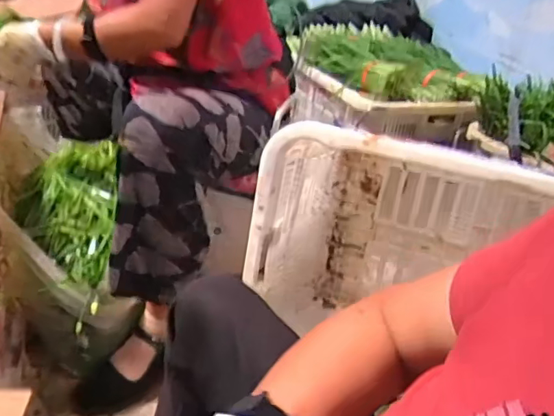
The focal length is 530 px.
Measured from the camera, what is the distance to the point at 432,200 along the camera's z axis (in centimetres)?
107.0

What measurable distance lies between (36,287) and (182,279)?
23.4 cm

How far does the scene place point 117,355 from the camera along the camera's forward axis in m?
0.892

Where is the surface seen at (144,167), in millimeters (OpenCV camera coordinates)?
(-185, -57, 741)

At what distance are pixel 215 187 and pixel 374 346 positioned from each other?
0.762 metres

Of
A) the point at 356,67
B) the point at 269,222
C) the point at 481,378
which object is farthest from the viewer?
the point at 356,67

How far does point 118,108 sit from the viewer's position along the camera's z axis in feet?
3.499

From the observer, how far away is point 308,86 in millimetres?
1675

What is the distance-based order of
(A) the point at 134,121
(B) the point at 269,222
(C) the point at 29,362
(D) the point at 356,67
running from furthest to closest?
1. (D) the point at 356,67
2. (C) the point at 29,362
3. (B) the point at 269,222
4. (A) the point at 134,121

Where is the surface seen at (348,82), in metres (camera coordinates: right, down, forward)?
(0.190, -0.332, 1.412)

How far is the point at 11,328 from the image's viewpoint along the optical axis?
0.944 metres

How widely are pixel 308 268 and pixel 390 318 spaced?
0.768 m

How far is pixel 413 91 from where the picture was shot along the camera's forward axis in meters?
1.385

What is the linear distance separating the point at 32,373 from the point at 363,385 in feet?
2.471

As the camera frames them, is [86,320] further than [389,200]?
No

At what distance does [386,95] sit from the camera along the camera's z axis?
1.343m

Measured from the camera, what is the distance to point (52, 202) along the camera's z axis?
1002 mm

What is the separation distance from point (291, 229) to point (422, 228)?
0.315 m

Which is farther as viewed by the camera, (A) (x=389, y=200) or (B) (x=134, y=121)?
(A) (x=389, y=200)

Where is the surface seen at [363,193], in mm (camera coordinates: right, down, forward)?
(179, -29, 1107)

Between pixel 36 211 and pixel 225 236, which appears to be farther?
pixel 225 236

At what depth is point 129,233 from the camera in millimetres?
751

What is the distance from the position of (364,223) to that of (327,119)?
0.456 m
